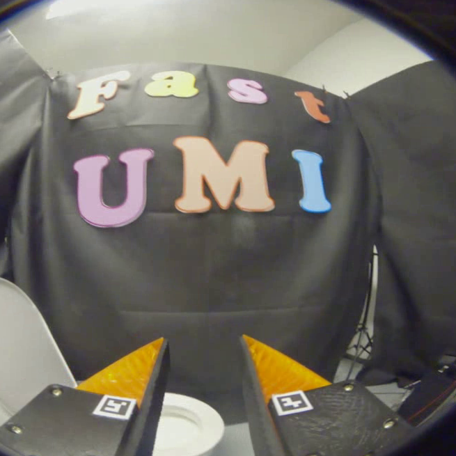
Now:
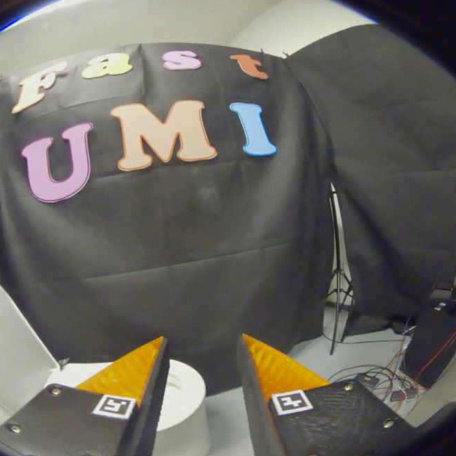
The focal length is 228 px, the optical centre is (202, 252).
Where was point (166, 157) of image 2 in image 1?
[224, 203]
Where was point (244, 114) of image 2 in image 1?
[305, 164]
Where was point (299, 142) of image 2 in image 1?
[353, 200]
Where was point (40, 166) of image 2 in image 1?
[92, 185]
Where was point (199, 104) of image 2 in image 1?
[263, 148]
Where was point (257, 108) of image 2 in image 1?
[318, 159]
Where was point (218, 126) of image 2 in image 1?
[278, 174]
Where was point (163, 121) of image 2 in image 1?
[226, 162]
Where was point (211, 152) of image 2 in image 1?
[269, 203]
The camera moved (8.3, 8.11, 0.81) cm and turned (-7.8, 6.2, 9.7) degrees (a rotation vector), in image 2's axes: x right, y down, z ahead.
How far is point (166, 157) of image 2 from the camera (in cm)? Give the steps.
In image 1: (224, 203)
Lens distortion: too large to triangulate
Depth ≈ 75.9 cm
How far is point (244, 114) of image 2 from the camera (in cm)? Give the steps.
In image 1: (305, 164)
Lens distortion: too large to triangulate
Depth ≈ 81.9 cm
